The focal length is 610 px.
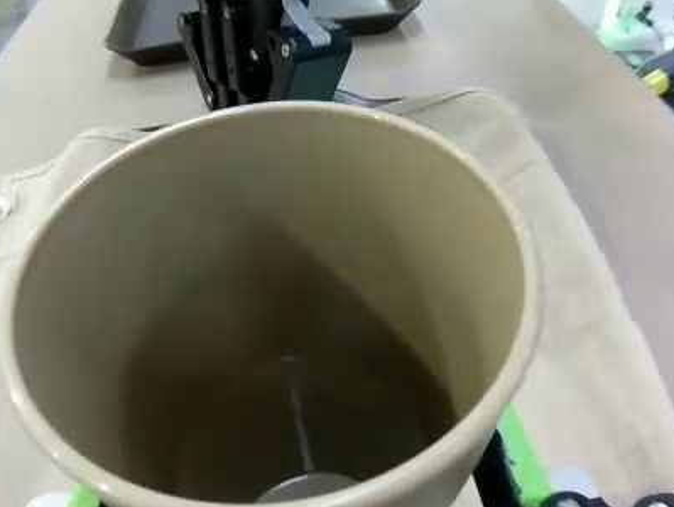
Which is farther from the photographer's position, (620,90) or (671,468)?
(620,90)

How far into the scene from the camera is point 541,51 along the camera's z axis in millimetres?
487

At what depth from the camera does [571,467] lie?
224mm

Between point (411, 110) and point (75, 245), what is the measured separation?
31.2 centimetres

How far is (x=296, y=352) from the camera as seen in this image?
17.2 centimetres

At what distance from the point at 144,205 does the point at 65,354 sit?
0.116 feet

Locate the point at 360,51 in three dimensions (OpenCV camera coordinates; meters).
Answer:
(0.022, -0.170, 0.499)

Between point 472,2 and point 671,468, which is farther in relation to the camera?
point 472,2

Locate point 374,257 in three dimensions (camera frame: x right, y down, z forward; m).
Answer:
(0.009, 0.001, 0.143)

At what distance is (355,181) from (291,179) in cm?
1.4

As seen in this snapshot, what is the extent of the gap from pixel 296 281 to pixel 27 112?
42.4cm

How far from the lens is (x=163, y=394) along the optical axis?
0.144m

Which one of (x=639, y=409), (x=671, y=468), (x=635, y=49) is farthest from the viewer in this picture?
(x=635, y=49)

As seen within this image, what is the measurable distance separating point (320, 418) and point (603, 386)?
13.7 centimetres

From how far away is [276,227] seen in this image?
142 millimetres

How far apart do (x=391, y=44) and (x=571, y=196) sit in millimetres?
230

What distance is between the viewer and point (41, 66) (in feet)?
1.750

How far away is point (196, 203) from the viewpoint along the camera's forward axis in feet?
0.428

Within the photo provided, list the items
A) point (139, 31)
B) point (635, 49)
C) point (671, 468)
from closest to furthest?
point (671, 468) < point (139, 31) < point (635, 49)

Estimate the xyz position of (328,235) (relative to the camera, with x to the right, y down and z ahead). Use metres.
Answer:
(-0.002, -0.004, 0.143)

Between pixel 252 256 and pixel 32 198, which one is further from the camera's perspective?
pixel 32 198

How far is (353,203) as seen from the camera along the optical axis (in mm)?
135

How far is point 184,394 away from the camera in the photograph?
15.3 centimetres
